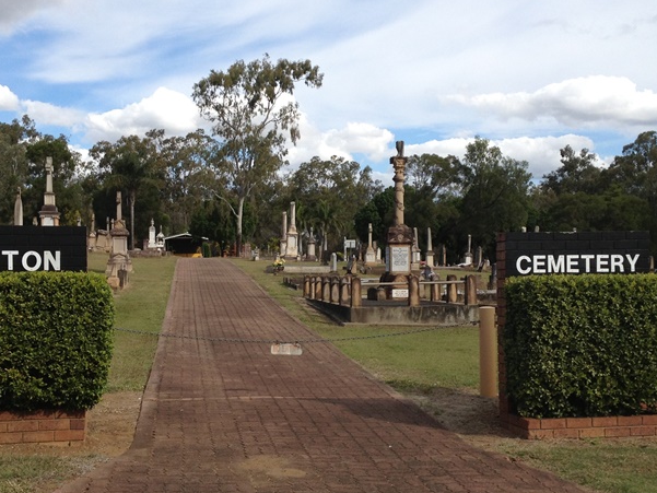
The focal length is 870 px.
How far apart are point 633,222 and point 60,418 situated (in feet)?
227

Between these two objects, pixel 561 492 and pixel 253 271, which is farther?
pixel 253 271

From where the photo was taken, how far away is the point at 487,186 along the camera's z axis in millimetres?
76197

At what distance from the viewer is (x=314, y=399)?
35.9 ft

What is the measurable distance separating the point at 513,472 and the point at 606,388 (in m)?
1.82

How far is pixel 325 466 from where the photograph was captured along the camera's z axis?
7382 mm

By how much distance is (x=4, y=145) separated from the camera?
73819 mm

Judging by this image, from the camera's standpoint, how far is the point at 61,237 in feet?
27.8

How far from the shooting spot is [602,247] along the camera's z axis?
361 inches

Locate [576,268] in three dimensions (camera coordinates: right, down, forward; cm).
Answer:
(259, 23, 914)

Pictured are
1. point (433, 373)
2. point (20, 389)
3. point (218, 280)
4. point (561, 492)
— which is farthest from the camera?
point (218, 280)

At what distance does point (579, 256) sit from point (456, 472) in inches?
119

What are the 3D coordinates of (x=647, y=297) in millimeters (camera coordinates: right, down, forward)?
(3129, 503, 8599)

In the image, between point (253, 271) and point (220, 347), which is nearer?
point (220, 347)

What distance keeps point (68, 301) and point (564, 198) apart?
7442 centimetres

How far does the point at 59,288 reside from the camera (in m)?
7.92

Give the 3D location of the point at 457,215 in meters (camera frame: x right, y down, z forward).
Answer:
(11.54, -2.75, 78.15)

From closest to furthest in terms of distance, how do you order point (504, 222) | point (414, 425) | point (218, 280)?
point (414, 425) < point (218, 280) < point (504, 222)

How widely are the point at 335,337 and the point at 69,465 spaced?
11446 millimetres

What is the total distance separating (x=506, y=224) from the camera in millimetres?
75272

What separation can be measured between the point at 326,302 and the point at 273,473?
17.9 m

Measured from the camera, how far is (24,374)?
308 inches

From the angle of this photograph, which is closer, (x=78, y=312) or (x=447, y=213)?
(x=78, y=312)
